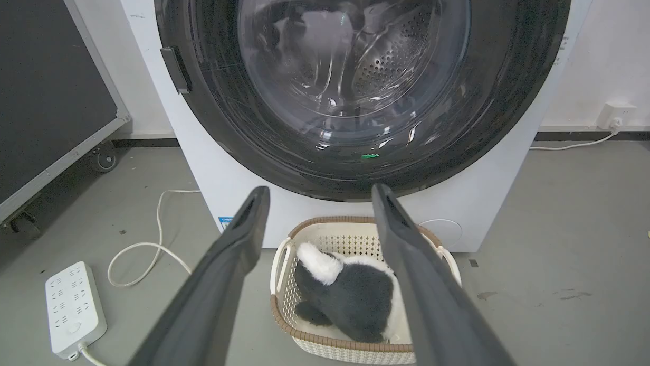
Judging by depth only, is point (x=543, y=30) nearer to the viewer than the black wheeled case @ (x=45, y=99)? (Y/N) Y.
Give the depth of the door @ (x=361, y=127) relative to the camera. Roughly 43.1 centimeters.
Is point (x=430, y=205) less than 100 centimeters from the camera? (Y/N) Y.
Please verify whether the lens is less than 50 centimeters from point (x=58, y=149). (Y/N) N.
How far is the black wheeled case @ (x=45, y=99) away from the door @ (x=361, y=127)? Roughly 100.1 centimeters.
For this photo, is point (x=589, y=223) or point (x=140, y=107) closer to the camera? Point (x=589, y=223).
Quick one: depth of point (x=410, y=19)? Roughly 33.8 centimeters.
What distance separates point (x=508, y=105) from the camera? Roughly 32.4 centimeters.
